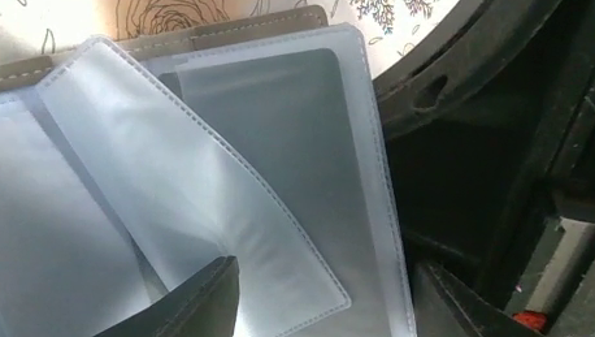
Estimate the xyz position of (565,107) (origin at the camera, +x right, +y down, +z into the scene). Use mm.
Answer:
(52, -12, 106)

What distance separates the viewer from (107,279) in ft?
0.48

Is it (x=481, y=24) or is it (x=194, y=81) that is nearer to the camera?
(x=481, y=24)

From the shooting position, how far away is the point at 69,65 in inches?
5.02

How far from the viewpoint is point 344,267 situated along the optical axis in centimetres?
13.8

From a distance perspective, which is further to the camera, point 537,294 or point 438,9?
point 438,9

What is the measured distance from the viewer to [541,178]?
0.378 ft

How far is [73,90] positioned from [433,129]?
0.08 meters

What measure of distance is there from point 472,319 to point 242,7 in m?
0.13

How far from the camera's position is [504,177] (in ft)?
0.40

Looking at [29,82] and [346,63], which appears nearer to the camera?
[346,63]

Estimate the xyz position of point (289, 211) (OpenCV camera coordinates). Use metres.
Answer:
(-0.002, 0.011, 0.137)

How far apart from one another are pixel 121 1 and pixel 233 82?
0.04 metres

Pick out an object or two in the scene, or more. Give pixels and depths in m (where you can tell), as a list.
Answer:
- clear sleeve (208, 216)
- grey card (300, 163): 0.131 m

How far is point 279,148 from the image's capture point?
5.22 inches

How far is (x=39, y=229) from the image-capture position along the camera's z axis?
0.445ft

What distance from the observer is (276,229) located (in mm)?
137

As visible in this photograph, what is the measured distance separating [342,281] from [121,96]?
0.223 ft
